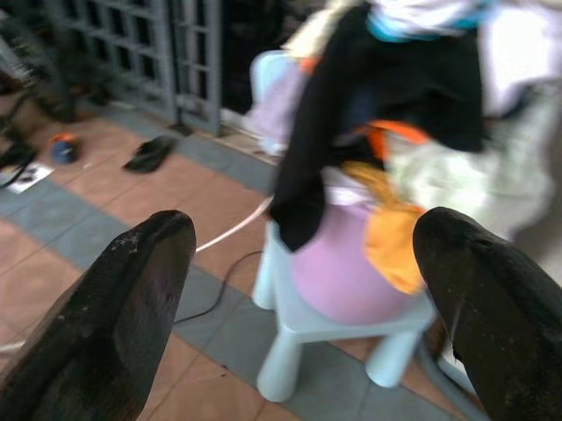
Input: So which is further, the spot at 111,196 or the spot at 488,246?
(A) the spot at 111,196
(B) the spot at 488,246
Output: A
Input: Can you tell me which is farther away, the spot at 386,135 or the spot at 38,247?
(A) the spot at 386,135
(B) the spot at 38,247
Output: B
Input: How far from the camera would you say the spot at 266,398 is?
(A) 0.441 metres
(B) 0.820 metres
Output: B
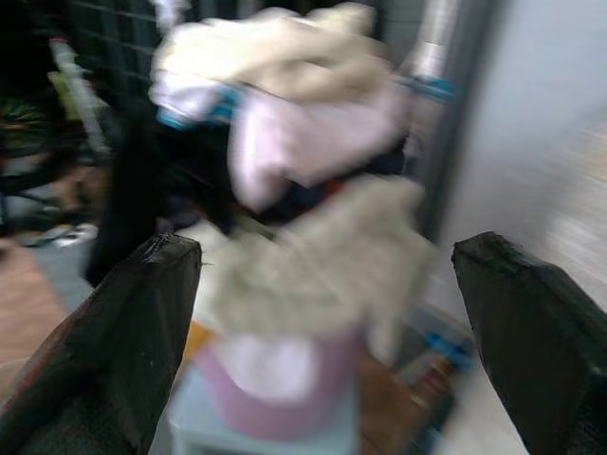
Input: So which is further, the spot at 302,261 or the spot at 550,436?
(A) the spot at 302,261
(B) the spot at 550,436
Output: A
Input: How far from the camera would you say the spot at 339,295 is?
(A) 0.159 metres
(B) 0.726 metres
(C) 0.340 metres
(D) 1.552 metres
Output: C
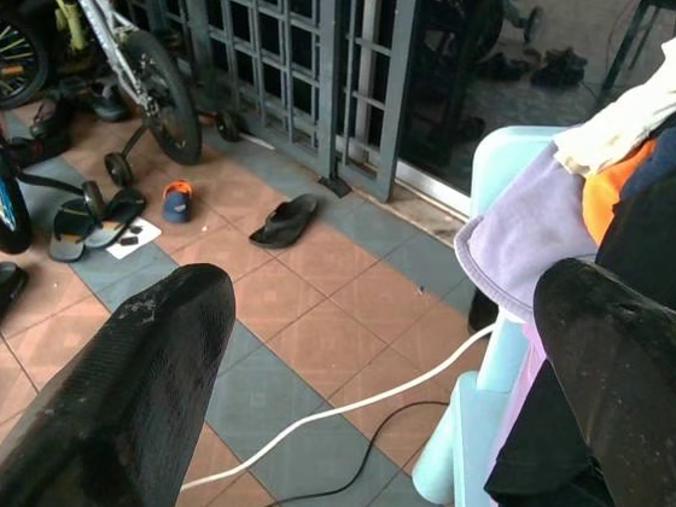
Input: So which is further, the spot at 419,354 or the spot at 551,223?
(A) the spot at 419,354
(B) the spot at 551,223
Output: A
Input: How far from the camera would you say the spot at 404,5 is?
(A) 1.036 metres
(B) 2.112 metres
Output: A
